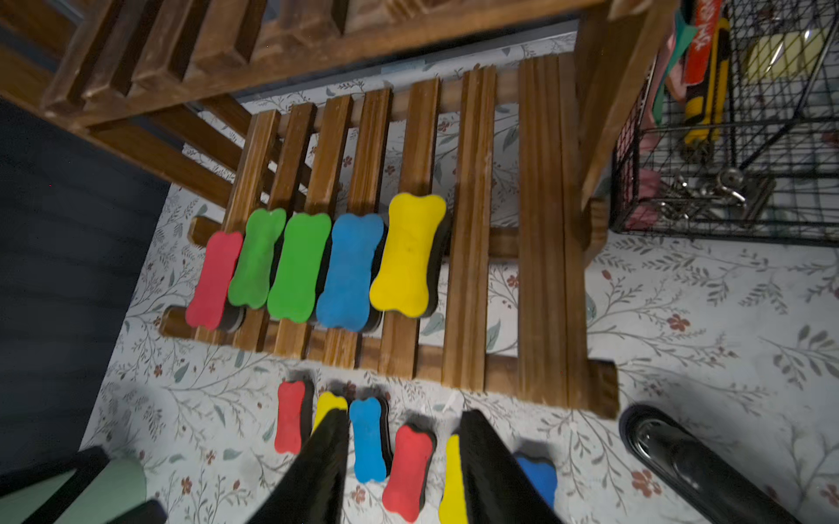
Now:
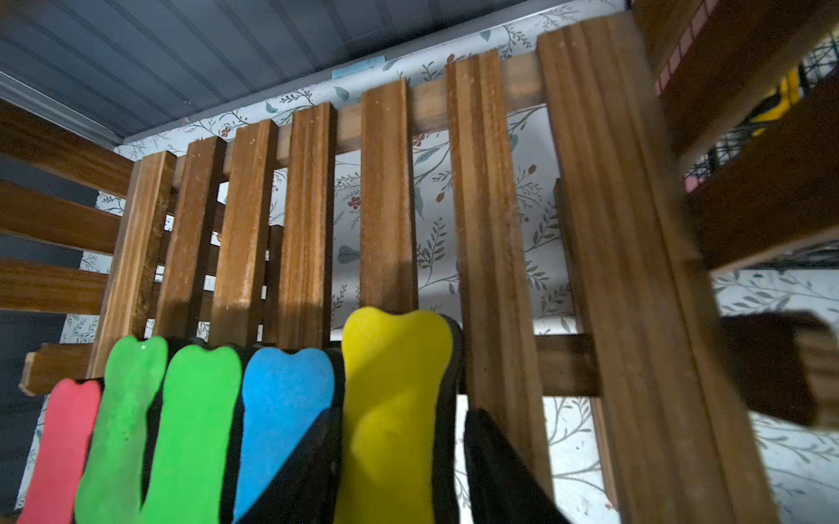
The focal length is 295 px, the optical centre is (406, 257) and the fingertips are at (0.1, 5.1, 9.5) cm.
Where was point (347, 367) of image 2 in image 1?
[391, 218]
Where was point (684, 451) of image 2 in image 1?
[550, 270]
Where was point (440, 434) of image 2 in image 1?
[434, 249]
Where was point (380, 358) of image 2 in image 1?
[407, 216]
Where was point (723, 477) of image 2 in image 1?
[565, 281]
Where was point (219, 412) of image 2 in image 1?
[317, 244]
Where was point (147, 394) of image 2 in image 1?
[274, 237]
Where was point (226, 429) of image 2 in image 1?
[320, 252]
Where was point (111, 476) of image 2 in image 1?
[251, 276]
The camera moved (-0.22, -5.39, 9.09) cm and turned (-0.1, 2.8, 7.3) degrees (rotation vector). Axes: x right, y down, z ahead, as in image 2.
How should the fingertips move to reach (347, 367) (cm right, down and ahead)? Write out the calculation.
In image 1: (391, 218)
Lens distortion: small, but non-square pixels can throw off triangulation
Estimated depth: about 9.4 cm
Right of the camera: about -1.9 cm
Down from the camera: about 3.3 cm
Offset = (right, down, depth) - fingertips = (-1.9, 3.3, 9.4) - (0.1, 5.1, 9.5) = (-2.0, -1.8, -0.1) cm
Between the fingers? maybe
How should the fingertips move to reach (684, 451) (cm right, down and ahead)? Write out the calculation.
In image 1: (550, 270)
Lens distortion: small
With the camera's turn undone = (550, 270) rotated by (0.1, -2.8, -7.3) degrees = (533, 252)
Shift in y = 252 - 451 = -199 px
Pixels from centre = 252 - 257 = -5 px
Depth = (focal length * move down - pixels from centre * move ahead) / shift = (295 * (-5.39) - (-5) * 9.09) / (-199) = (-1590.05 - (-45.45)) / (-199) = -1544.6 / (-199) = 7.8 cm
Right of the camera: about 7.4 cm
Down from the camera: about 4.8 cm
Offset = (right, down, depth) - fingertips = (7.4, 4.8, 7.8) - (0.1, 5.1, 9.5) = (7.3, -0.3, -1.7) cm
Between the fingers? no
